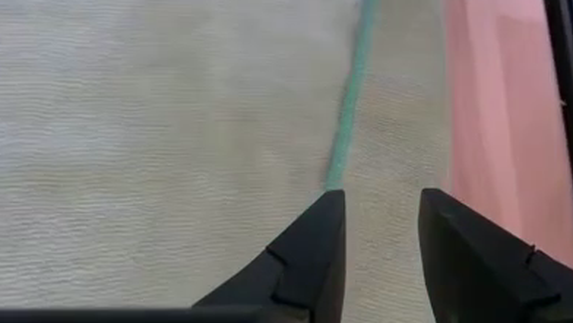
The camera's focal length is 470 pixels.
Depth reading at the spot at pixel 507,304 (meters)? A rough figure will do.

0.06

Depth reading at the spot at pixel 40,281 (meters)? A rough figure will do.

0.20

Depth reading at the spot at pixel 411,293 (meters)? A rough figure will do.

0.24

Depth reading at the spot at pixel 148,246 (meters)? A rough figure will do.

0.21

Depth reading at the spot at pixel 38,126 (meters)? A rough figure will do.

0.21

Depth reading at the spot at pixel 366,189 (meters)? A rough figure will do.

0.25

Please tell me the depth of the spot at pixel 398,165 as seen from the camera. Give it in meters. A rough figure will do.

0.25

